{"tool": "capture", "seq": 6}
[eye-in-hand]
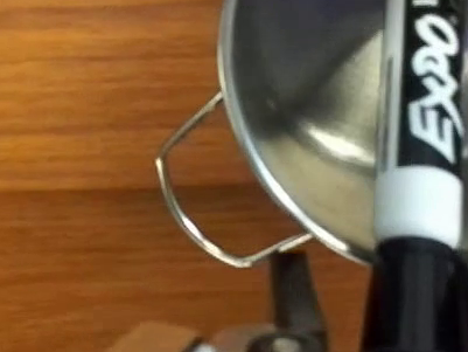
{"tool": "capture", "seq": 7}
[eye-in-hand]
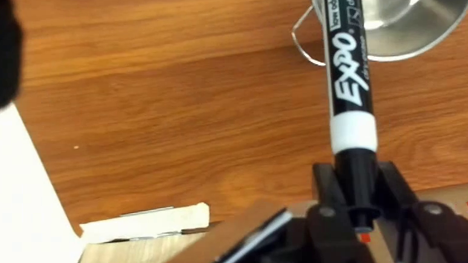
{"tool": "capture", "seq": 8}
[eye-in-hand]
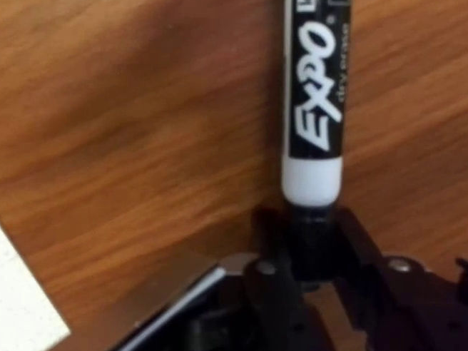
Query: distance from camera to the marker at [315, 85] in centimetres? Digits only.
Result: 13.7
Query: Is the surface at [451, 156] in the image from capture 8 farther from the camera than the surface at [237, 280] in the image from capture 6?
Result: no
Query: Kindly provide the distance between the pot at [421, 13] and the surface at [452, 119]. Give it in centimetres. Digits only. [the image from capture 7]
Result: 10.6
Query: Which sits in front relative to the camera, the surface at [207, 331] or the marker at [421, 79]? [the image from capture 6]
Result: marker at [421, 79]
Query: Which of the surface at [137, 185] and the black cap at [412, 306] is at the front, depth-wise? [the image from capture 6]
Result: black cap at [412, 306]
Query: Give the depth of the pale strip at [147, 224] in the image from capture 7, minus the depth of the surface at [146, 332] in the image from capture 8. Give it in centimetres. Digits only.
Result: 30.4
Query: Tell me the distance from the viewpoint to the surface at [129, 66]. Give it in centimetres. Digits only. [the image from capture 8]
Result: 15.3
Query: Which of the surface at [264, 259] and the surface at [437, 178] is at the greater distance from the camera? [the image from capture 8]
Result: surface at [437, 178]
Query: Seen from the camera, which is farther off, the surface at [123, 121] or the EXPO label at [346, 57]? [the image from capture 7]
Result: surface at [123, 121]
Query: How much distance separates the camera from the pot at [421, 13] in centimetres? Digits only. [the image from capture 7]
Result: 28.2
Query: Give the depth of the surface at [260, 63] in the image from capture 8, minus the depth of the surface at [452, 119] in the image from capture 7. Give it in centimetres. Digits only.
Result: -18.9
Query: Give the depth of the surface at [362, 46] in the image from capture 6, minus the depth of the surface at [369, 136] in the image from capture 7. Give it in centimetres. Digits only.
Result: 5.7
